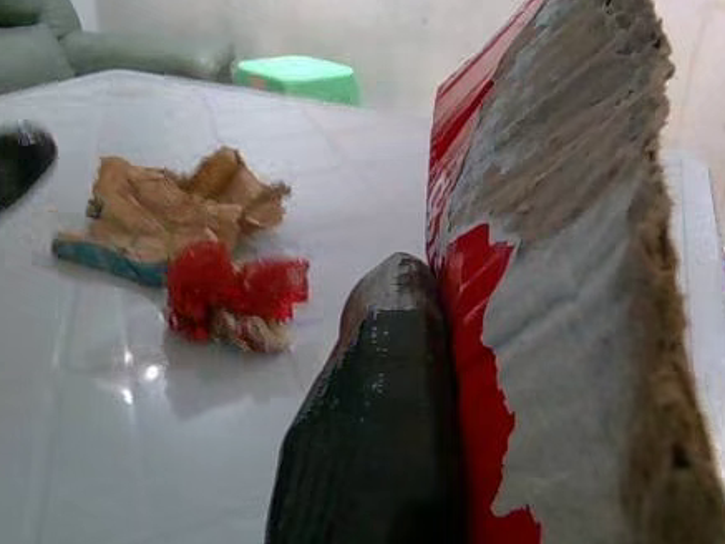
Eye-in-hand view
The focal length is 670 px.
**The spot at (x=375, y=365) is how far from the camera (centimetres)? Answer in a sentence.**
The depth is 7.0 cm.

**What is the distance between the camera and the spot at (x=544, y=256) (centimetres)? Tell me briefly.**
7.1 cm, roughly.

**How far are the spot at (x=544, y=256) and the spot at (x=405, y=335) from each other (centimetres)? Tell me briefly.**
Around 1.7 cm, point to point.

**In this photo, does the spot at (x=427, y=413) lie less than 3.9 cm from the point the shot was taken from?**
no

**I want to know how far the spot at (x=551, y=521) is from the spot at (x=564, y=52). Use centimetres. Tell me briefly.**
5.4 cm

